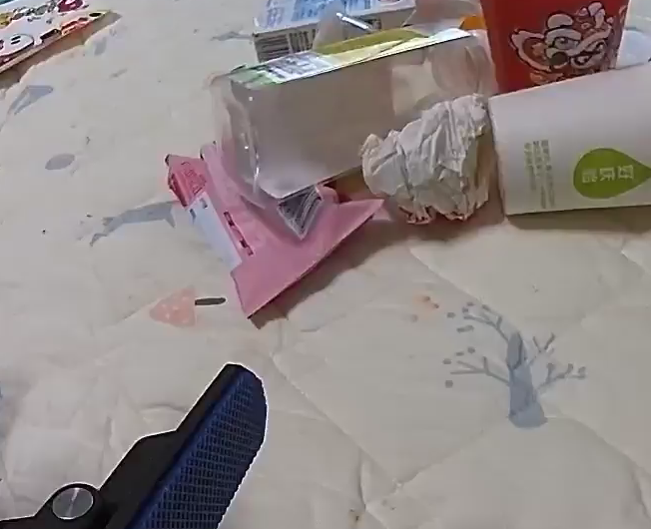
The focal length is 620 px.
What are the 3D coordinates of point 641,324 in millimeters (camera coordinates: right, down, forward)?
(118, 25, 211)

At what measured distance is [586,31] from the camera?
0.232 m

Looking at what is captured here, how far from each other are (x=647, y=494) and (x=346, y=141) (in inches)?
7.42

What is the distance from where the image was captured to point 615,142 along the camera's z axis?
0.216m

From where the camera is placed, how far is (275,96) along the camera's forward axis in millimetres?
245

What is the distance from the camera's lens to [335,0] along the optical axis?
37.7cm

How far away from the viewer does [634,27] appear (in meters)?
0.362

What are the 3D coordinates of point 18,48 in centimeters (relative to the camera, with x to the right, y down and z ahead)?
(-34.4, -20.8, 57.3)

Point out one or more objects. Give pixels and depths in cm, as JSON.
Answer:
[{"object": "tipped white cup", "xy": [592, 152], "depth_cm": 22.0}, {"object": "quilt-covered desk", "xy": [509, 503], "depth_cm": 18.0}, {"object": "pink wrapper", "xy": [285, 244], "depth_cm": 27.4}]

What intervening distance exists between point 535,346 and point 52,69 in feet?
1.670

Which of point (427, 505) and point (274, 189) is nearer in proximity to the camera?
point (427, 505)

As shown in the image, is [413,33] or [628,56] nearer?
[413,33]

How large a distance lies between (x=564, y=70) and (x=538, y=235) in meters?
0.077

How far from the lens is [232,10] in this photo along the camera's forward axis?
1.685 ft

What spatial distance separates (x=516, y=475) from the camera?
186 millimetres

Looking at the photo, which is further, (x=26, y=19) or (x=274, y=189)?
(x=26, y=19)

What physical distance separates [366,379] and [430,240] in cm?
7.4

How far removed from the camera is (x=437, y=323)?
236mm
